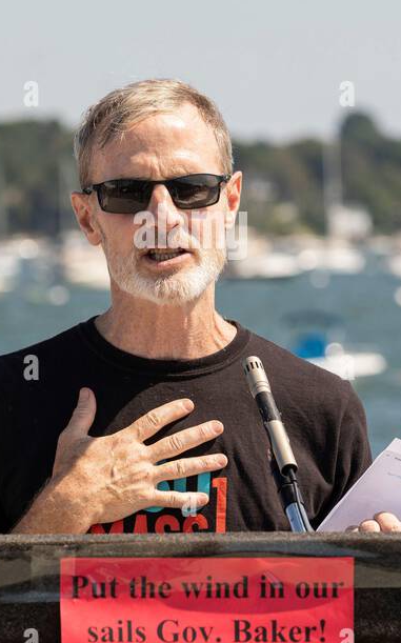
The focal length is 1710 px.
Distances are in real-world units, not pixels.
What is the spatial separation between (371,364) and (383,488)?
2808 inches

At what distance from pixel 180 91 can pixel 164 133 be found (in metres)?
0.14

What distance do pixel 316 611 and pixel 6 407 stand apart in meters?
1.09

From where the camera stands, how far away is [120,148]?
2816 mm

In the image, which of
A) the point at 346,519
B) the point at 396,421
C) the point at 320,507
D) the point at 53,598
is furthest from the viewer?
the point at 396,421

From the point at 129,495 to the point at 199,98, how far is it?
774mm

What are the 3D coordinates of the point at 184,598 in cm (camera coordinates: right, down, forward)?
(-2, 31, 193)

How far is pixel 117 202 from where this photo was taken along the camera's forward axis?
2777 mm

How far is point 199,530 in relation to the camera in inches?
108

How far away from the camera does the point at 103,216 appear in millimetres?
2826

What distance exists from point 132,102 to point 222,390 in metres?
0.51

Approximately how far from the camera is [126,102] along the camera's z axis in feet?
9.47

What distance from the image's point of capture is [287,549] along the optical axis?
1923mm

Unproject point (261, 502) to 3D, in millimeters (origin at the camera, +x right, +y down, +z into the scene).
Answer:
(100, 298, 2825)

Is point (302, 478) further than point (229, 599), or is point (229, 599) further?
point (302, 478)

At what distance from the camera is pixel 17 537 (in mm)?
1892

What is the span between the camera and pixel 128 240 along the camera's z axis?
2786mm

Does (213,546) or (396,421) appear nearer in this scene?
(213,546)

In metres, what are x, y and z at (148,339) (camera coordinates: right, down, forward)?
(-0.09, 0.03, 2.96)

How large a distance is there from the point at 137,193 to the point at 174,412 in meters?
0.37

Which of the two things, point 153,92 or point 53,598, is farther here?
point 153,92

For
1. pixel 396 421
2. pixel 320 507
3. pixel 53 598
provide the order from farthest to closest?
pixel 396 421
pixel 320 507
pixel 53 598

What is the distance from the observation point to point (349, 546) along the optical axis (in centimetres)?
191
